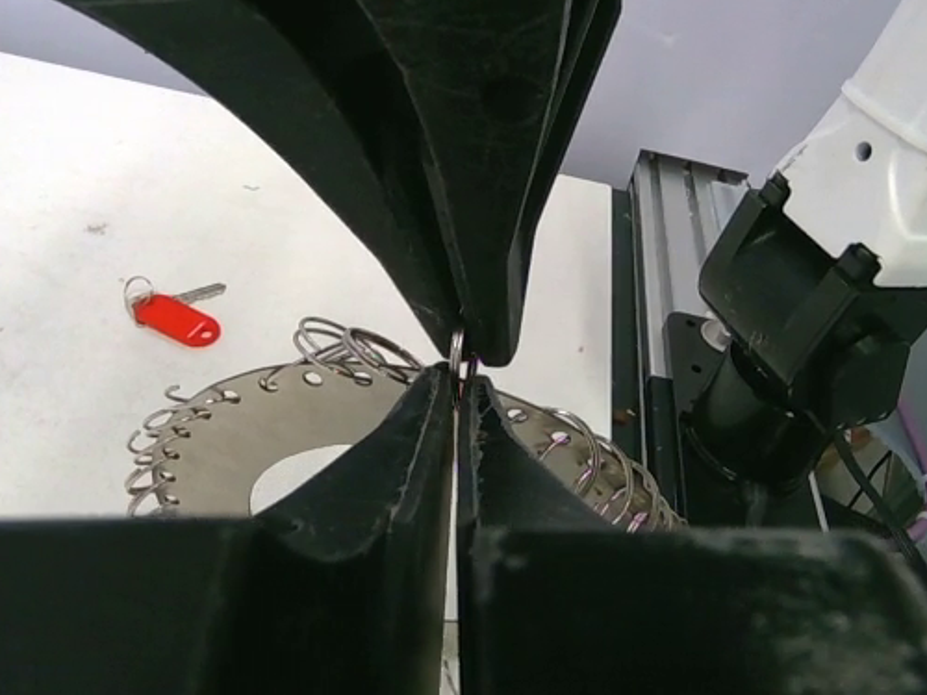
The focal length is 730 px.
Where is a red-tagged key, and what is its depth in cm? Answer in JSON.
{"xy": [160, 312], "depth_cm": 38.6}
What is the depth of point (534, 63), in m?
0.077
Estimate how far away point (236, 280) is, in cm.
42.0
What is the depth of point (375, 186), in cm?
10.5
